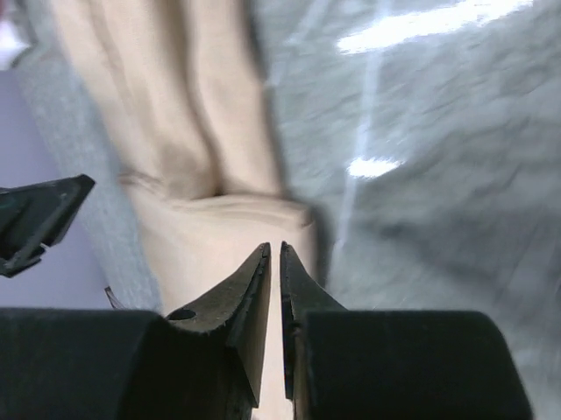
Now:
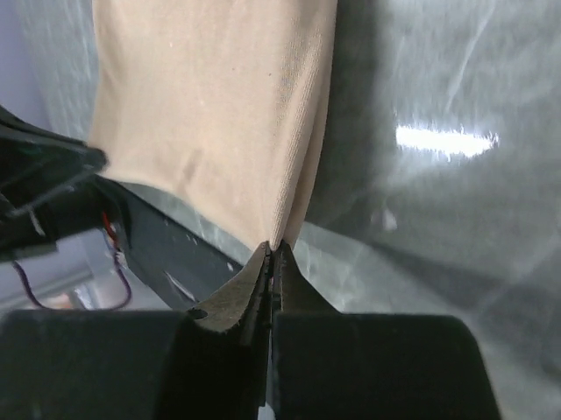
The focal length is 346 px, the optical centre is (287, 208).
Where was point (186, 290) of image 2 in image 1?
out of view
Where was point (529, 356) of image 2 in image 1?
out of view
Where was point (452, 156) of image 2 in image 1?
out of view
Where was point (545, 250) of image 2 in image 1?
out of view
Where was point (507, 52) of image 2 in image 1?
out of view
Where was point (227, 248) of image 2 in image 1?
out of view
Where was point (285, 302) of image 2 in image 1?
on the gripper
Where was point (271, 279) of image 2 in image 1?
on the gripper
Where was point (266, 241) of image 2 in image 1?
on the gripper
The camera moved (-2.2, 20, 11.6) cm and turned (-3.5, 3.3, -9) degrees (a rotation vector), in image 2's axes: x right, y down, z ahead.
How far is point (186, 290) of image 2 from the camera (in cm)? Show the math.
Same point in image 1: out of view, so can't triangulate
Estimated depth ≈ 33.7 cm
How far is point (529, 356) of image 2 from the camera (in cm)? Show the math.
Same point in image 1: out of view, so can't triangulate
Estimated depth ≈ 11.8 cm
